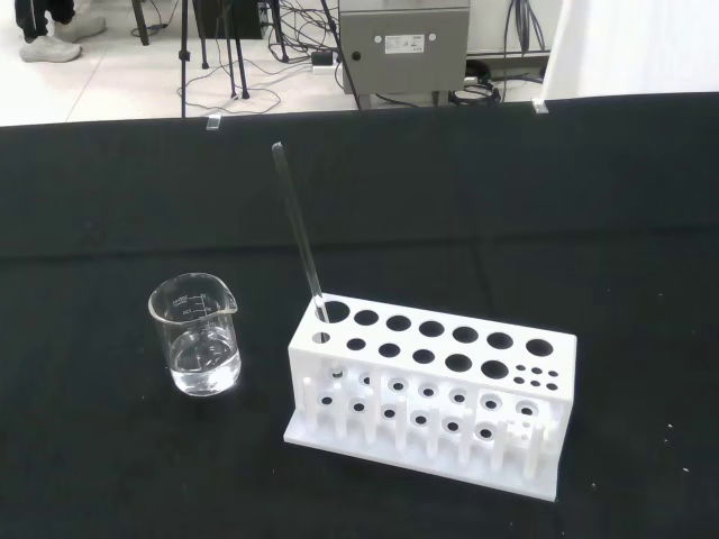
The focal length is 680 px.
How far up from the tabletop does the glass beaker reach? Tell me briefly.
It's 10.1 cm tall.

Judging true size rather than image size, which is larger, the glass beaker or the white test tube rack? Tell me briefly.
Probably the white test tube rack.

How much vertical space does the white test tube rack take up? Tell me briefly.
I'd say 9.1 cm.

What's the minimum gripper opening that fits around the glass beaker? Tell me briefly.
About 6.2 cm, judging by the image.

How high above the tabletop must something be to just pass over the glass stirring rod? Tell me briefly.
Its top is 24.3 cm up.

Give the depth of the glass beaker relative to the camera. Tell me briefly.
I'd say 64.9 cm.

